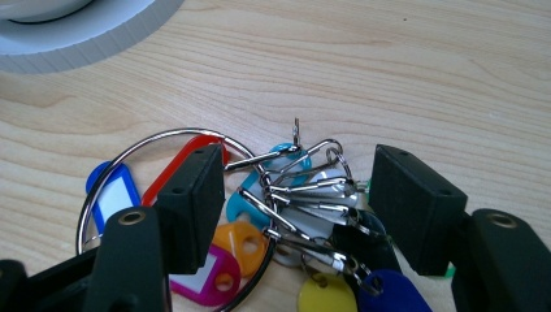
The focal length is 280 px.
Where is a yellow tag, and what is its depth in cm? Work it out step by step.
Position in the image: (332, 298)
Edges: (300, 292), (352, 292)
Apparent span = 352 - 300 = 52 px
Physical span ≈ 1.9 cm
Distance = focal length * physical span / apparent span = 280 * 1.9 / 52 = 10.2 cm
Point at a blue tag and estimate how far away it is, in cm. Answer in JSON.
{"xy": [398, 298], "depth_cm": 9.9}
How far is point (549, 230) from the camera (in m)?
0.114
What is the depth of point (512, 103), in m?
0.142
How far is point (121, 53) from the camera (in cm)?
17.7
